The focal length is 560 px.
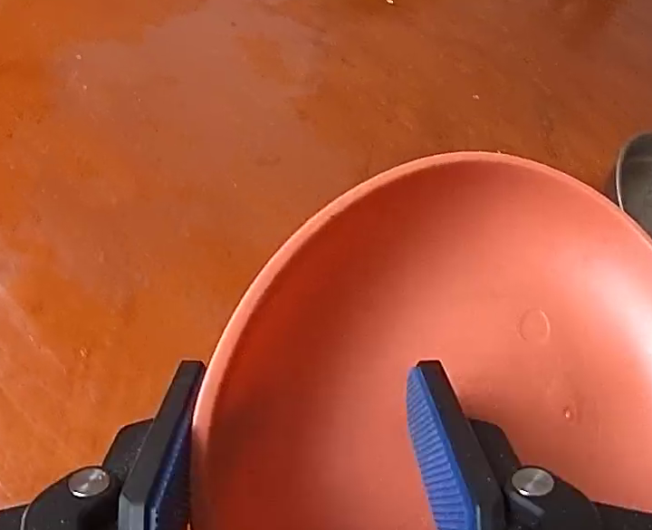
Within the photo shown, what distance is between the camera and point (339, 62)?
239 mm

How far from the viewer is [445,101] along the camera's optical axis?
24.3 cm

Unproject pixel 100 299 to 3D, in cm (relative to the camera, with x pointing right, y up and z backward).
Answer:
(-7.0, -1.1, -16.2)

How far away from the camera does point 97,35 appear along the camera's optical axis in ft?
0.702

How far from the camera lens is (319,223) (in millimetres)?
130

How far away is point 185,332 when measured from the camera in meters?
0.164

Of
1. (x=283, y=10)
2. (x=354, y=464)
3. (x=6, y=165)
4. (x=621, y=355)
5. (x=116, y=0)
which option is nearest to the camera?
(x=354, y=464)

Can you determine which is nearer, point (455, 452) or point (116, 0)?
point (455, 452)

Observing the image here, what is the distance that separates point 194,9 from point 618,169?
0.205 m

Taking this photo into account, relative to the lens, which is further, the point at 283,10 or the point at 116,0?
the point at 283,10

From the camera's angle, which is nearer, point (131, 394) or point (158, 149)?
point (131, 394)

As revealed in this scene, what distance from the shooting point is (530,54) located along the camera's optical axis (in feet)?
0.930

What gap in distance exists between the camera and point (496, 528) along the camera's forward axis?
0.072 metres

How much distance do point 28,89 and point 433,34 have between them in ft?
0.647

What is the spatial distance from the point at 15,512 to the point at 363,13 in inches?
10.32

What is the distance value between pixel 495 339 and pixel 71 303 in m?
0.126

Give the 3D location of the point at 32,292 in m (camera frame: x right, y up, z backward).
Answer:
(-0.092, -0.010, -0.157)

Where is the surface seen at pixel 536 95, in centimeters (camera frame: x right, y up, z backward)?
(11.0, 8.7, -26.5)

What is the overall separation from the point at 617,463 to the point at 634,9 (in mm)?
387

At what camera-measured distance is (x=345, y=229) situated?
0.444ft

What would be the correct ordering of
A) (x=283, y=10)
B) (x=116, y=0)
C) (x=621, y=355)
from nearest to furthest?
(x=621, y=355) → (x=116, y=0) → (x=283, y=10)

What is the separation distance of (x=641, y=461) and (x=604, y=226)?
71 mm

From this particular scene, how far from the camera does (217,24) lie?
0.233 metres
